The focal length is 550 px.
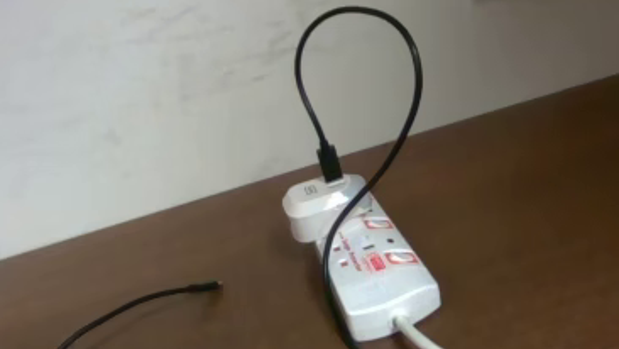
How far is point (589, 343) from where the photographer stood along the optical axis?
31.2cm

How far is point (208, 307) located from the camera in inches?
16.95

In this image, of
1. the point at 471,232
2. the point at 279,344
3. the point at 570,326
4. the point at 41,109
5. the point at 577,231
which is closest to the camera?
the point at 570,326

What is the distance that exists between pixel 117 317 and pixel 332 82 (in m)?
0.330

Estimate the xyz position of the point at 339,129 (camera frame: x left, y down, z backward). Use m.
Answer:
(-0.033, -0.050, -0.633)

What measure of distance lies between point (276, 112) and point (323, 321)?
11.31 inches

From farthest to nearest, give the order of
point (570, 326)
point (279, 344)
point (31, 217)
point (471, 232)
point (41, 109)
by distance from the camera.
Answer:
1. point (31, 217)
2. point (41, 109)
3. point (471, 232)
4. point (279, 344)
5. point (570, 326)

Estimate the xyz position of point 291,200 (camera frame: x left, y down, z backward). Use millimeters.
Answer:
(14, 21, -439)

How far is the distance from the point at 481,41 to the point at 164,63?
34.7cm

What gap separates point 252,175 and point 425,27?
249mm

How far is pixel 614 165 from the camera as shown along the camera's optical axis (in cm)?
48.7

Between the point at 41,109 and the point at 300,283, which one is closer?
the point at 300,283

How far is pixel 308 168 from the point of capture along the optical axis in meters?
0.630

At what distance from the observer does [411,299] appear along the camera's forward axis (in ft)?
1.156

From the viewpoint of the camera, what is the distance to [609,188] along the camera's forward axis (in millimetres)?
455

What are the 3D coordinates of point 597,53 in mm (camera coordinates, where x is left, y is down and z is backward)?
(-341, -142, -666)

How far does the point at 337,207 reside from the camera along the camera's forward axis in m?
0.428

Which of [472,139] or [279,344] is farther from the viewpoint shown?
[472,139]

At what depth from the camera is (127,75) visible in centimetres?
56.3

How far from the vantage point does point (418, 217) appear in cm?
48.1

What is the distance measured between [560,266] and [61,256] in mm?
481

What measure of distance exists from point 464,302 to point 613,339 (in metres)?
0.091
